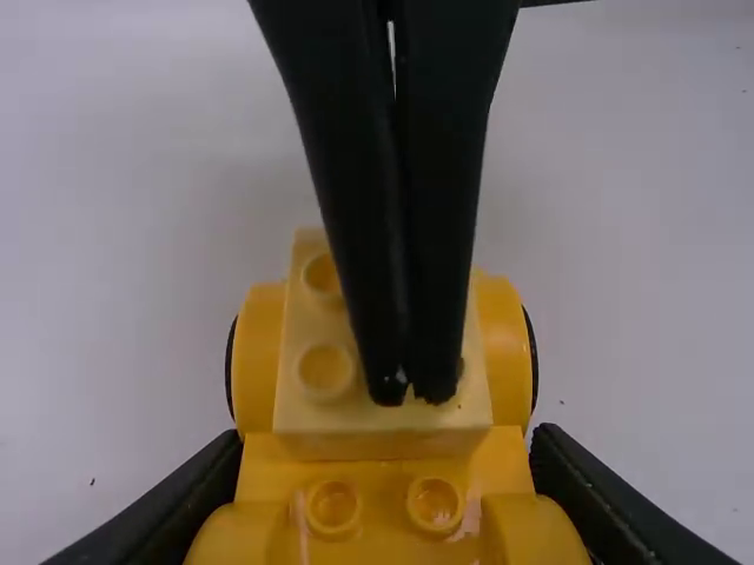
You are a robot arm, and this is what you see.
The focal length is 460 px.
Give the straight-line distance between the pale yellow block located at column 375, row 443 and the tool tip. I need it in centimetres. Round it. Answer: 3cm.
